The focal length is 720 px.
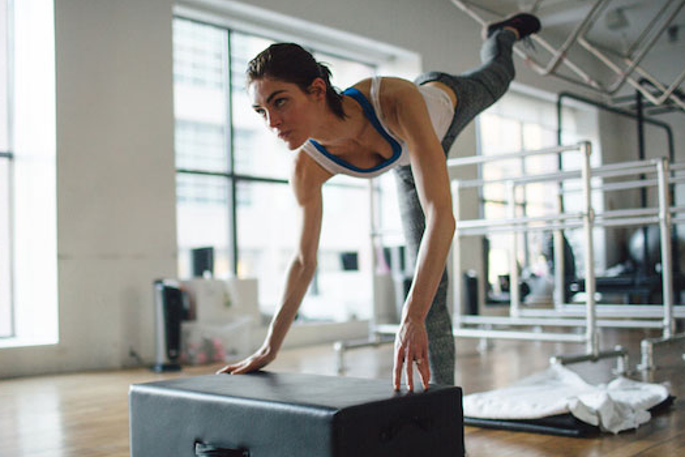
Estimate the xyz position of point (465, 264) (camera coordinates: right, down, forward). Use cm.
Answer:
(110, 32, 656)

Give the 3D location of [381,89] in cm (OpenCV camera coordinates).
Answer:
(8, -30, 156)

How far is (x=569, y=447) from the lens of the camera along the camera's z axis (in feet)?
6.13

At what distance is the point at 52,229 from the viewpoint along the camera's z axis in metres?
3.82

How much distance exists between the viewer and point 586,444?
189 centimetres

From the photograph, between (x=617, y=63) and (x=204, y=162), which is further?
(x=617, y=63)

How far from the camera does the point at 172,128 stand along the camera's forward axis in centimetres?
441

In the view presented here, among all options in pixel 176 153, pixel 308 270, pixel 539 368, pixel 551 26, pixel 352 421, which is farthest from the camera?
pixel 551 26

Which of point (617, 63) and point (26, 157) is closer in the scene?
point (26, 157)

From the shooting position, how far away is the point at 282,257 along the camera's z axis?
548 cm

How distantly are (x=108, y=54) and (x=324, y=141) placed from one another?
9.68ft

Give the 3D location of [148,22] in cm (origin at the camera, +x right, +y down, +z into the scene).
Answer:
(-116, -123, 432)

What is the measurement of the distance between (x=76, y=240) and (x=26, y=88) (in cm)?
91

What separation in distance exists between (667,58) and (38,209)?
760 centimetres

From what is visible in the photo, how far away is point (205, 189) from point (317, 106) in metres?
3.53

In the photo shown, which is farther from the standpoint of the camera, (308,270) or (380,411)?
(308,270)

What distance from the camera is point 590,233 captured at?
305 centimetres

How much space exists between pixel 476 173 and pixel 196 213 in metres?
2.99

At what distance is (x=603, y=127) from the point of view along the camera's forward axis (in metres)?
8.91

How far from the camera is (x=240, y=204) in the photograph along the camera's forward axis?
200 inches

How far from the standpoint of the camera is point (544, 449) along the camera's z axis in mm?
1846

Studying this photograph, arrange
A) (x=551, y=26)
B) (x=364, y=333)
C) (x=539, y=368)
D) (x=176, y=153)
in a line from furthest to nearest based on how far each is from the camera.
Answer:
(x=551, y=26) > (x=364, y=333) > (x=176, y=153) > (x=539, y=368)

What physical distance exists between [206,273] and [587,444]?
2.91 m
